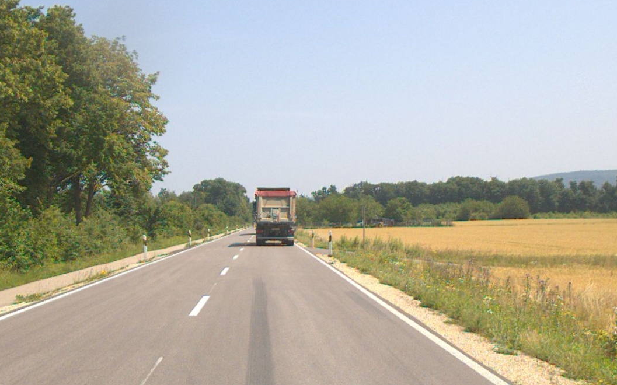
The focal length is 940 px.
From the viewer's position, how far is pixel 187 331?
13199 millimetres

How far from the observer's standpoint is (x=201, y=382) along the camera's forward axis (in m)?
8.92

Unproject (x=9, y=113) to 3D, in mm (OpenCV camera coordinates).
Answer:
(-13716, -3460, 42988)

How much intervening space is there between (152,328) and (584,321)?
252 inches

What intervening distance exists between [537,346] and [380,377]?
351 cm

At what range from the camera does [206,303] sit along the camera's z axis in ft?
57.8

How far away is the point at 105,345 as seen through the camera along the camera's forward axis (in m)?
11.8

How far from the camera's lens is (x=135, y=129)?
237ft

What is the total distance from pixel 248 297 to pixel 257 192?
40738 mm

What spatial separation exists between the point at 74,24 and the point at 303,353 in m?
45.7

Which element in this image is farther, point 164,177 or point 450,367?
point 164,177

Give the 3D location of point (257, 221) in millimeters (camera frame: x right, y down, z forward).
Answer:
(-3216, 1786, 59128)

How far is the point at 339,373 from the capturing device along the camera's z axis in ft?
31.4

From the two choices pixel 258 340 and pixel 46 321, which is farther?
pixel 46 321

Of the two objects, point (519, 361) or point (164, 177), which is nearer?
point (519, 361)

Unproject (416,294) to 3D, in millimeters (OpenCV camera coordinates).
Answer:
(2427, 2181, 21220)

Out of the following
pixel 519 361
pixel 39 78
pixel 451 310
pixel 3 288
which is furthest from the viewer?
pixel 39 78

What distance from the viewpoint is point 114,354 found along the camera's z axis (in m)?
11.0

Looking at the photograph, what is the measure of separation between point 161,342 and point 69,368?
2090 millimetres

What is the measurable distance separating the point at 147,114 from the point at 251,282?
5219cm

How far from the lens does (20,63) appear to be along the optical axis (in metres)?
41.2

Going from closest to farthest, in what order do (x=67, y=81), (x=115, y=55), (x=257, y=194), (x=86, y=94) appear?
(x=67, y=81), (x=86, y=94), (x=257, y=194), (x=115, y=55)

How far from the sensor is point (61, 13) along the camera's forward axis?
53.9 m
